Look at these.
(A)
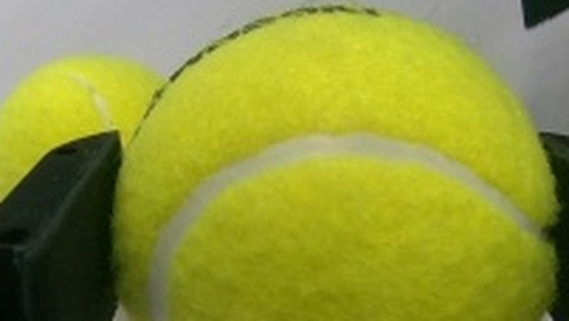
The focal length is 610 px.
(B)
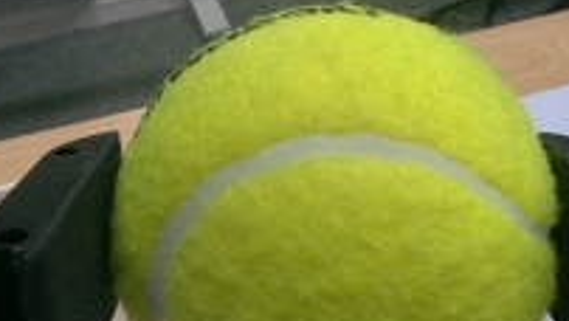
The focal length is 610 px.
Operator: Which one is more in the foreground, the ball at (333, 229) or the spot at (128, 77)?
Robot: ball at (333, 229)
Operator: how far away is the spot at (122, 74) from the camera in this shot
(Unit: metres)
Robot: 1.541
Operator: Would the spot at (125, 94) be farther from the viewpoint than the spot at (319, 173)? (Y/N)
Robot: Y
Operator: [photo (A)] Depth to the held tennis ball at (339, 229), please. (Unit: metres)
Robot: 0.075
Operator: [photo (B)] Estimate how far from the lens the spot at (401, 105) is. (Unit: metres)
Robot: 0.081
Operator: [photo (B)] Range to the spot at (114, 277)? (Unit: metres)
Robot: 0.098
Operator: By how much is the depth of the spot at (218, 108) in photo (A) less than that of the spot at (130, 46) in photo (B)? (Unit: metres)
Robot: 1.544
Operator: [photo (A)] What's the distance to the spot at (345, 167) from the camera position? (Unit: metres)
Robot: 0.074
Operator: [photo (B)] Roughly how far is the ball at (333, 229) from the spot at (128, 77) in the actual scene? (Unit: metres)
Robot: 1.525
